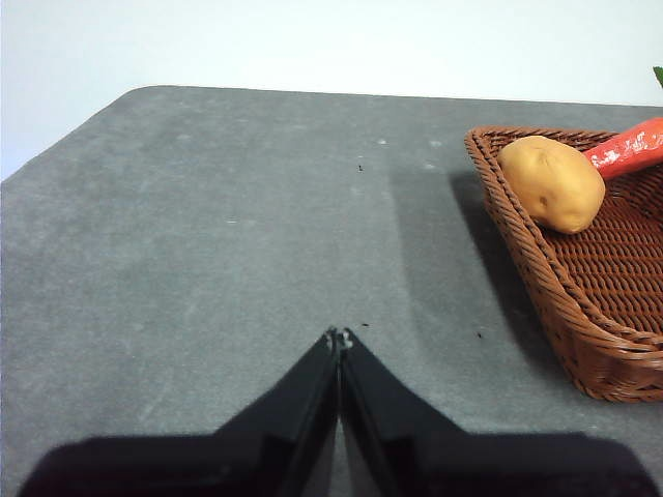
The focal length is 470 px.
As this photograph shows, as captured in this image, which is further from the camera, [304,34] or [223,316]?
[304,34]

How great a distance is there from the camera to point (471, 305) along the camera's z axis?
0.320m

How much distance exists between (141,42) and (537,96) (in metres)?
0.597

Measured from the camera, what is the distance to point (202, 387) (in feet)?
0.839

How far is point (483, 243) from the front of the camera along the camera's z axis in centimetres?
38.5

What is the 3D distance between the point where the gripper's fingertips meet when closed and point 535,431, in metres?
0.166

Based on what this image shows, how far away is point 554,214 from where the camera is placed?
35.6cm

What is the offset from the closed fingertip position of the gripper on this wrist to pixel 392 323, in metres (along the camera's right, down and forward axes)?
(0.033, 0.019, 0.180)

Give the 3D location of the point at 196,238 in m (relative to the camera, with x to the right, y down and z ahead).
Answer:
(-0.113, -0.008, 0.374)

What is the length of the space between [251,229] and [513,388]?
231mm

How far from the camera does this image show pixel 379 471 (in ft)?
0.249

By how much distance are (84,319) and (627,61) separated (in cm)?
78.8

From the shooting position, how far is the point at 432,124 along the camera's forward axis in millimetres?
621

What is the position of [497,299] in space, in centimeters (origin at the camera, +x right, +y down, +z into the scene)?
(11.0, 3.5, 32.7)

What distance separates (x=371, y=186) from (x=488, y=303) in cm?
18.5

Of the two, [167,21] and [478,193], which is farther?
[167,21]

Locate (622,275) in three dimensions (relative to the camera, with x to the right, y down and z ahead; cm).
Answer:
(20.2, 1.9, 33.8)

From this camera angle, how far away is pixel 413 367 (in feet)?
0.898

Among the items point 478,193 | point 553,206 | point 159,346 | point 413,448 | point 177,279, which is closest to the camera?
point 413,448

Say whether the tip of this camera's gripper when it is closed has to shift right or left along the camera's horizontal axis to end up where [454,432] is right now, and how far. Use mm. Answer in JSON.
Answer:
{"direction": "right", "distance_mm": 18}

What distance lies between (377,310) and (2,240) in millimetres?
290

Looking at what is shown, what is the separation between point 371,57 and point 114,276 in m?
0.516

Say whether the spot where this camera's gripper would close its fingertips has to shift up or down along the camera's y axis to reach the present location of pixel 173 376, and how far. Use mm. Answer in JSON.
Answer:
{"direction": "down", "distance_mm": 41}

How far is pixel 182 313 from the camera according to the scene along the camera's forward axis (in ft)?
0.992

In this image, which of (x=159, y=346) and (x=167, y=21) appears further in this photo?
(x=167, y=21)

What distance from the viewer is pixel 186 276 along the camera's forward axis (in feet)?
1.092

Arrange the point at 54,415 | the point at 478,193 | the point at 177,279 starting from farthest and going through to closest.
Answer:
the point at 478,193, the point at 177,279, the point at 54,415
